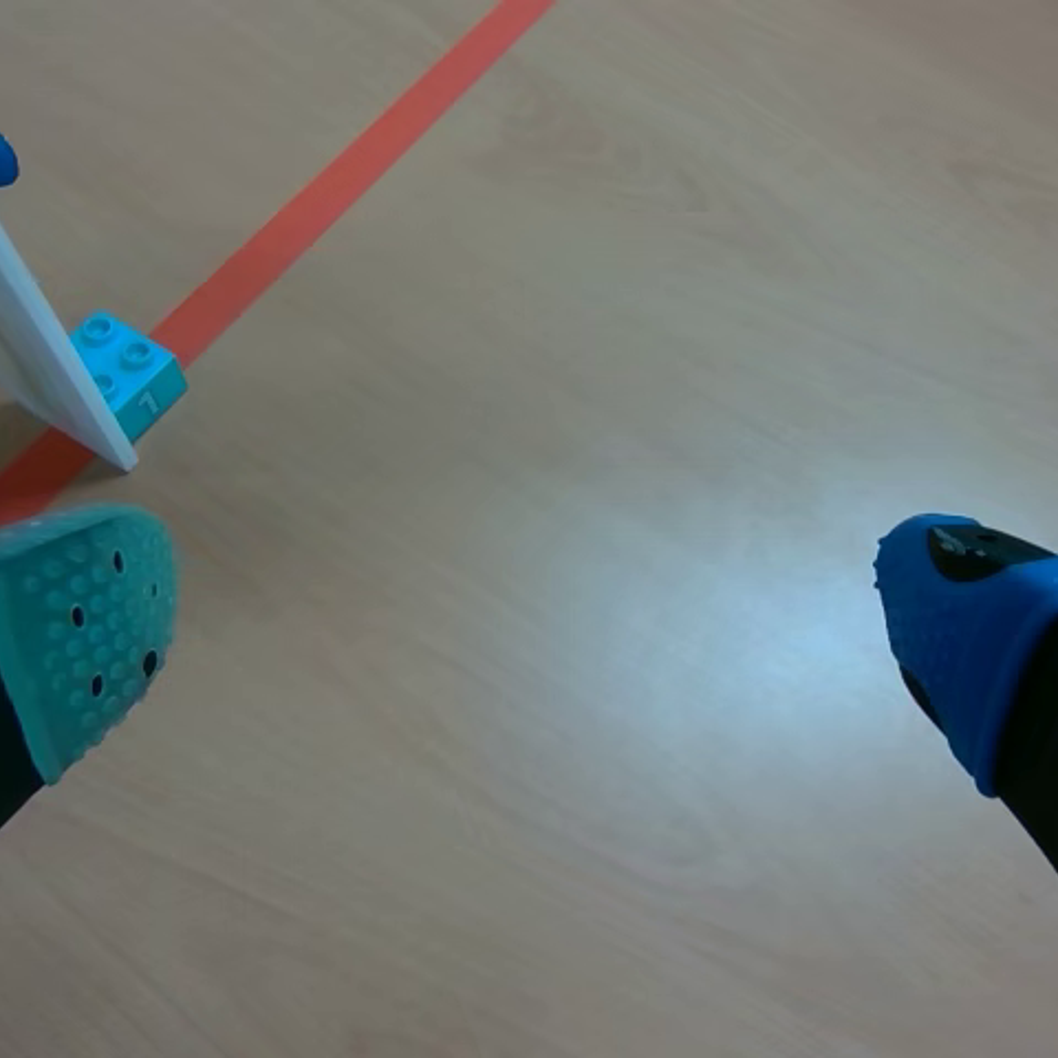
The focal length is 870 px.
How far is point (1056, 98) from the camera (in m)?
0.454
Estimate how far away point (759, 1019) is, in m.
0.257
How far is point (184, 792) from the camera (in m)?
0.257
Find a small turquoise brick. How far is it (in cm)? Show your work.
Location: (137, 373)
Edges: (102, 314), (160, 413)
Apparent span = sqrt((160 - 102)^2 + (413 - 314)^2) = 115 px
Actual span ≈ 3.8 cm
Distance from the camera = focal length * actual span / apparent span = 870 * 3.8 / 115 = 28.7 cm
